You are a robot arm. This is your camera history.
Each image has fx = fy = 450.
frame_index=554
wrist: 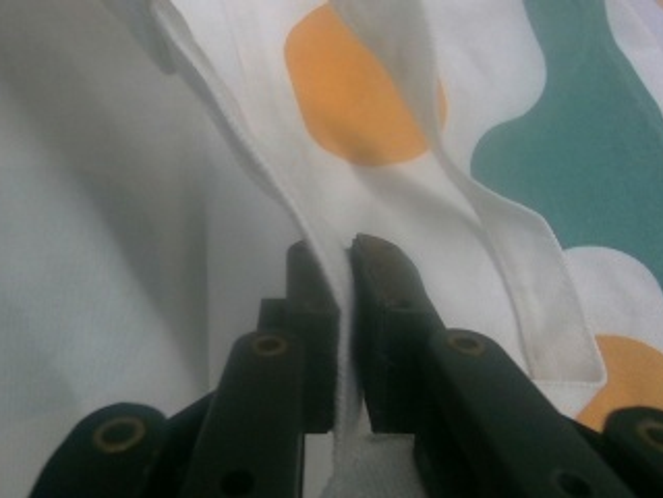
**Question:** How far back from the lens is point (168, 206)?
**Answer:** That's 18.1 centimeters.

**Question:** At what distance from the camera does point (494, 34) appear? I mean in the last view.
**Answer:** Close to 25.2 centimeters.

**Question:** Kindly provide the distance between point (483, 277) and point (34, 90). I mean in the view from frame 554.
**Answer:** Somewhere around 21.1 centimeters.

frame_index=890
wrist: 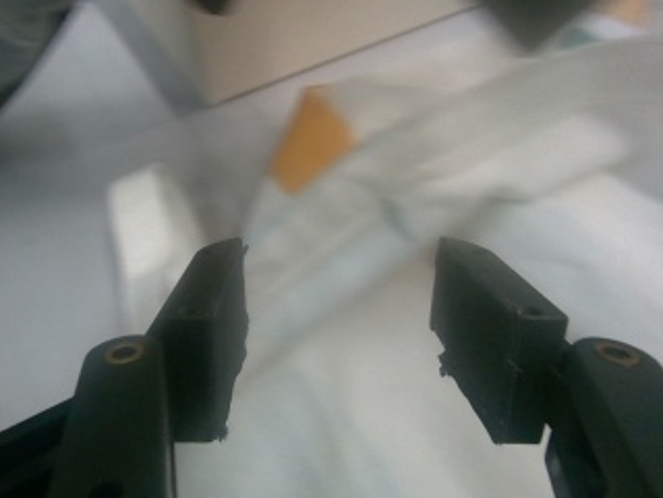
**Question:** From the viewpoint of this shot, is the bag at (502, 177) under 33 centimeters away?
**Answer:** Yes.

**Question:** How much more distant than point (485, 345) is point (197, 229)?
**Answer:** Roughly 16.7 centimeters.

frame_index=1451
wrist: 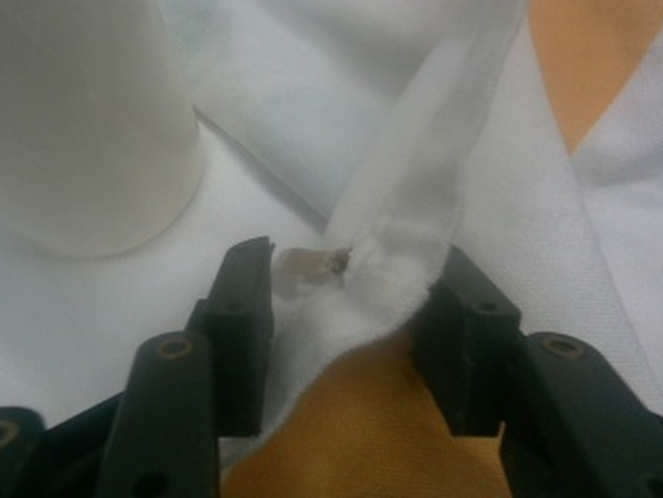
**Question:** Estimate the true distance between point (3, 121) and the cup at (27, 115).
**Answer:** I'd say 0.4 centimeters.

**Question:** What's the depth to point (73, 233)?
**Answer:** I'd say 11.9 centimeters.

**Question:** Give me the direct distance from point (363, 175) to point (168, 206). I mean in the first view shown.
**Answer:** approx 8.5 centimeters

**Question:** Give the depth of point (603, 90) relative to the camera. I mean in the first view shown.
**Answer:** It's about 24.9 centimeters away.

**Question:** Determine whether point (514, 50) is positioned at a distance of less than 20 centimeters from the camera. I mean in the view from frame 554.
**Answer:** No.

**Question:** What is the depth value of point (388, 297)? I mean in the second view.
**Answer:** Approximately 20.9 centimeters.

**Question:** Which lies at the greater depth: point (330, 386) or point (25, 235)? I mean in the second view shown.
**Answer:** My answer is point (25, 235).

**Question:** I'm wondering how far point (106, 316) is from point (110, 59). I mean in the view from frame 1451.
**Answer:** About 7.7 centimeters apart.

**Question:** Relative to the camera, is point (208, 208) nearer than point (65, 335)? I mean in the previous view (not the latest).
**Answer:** No.

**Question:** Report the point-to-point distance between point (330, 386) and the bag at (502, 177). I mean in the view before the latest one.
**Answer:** They're about 11.3 centimeters apart.

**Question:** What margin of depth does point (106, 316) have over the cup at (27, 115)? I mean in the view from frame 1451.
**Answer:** It's 5.0 centimeters farther away.

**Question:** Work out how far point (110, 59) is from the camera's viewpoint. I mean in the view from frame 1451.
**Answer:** Its depth is about 8.6 centimeters.

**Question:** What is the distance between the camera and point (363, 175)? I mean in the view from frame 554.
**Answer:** Roughly 20.3 centimeters.

